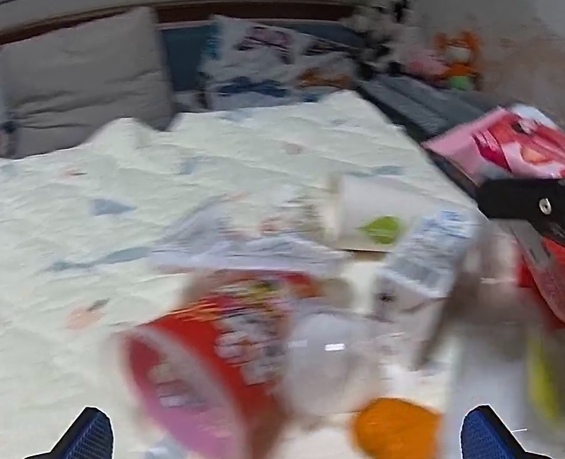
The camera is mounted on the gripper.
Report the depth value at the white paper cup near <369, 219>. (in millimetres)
320 millimetres
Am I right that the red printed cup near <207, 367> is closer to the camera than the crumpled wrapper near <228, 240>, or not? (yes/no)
Yes
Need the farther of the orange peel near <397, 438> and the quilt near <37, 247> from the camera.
The quilt
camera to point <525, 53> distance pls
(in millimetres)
1167 millimetres
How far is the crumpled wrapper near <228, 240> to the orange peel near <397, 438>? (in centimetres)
15 centimetres
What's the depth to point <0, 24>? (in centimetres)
174 centimetres
